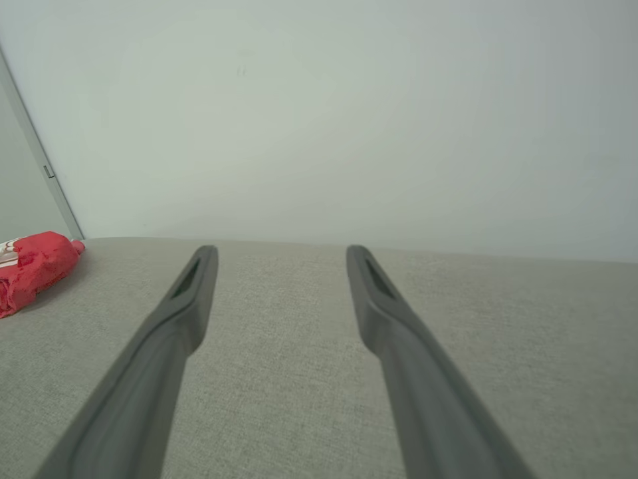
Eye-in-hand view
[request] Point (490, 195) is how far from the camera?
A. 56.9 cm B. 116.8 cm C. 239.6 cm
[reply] A
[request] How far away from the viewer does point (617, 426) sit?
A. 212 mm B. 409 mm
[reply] A
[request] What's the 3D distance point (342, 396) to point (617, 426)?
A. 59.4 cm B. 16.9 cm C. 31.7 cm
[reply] B
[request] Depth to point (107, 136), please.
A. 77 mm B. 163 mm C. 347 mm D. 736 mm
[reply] D
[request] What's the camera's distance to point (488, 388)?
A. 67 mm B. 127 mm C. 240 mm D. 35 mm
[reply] C
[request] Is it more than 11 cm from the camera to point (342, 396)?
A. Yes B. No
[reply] A
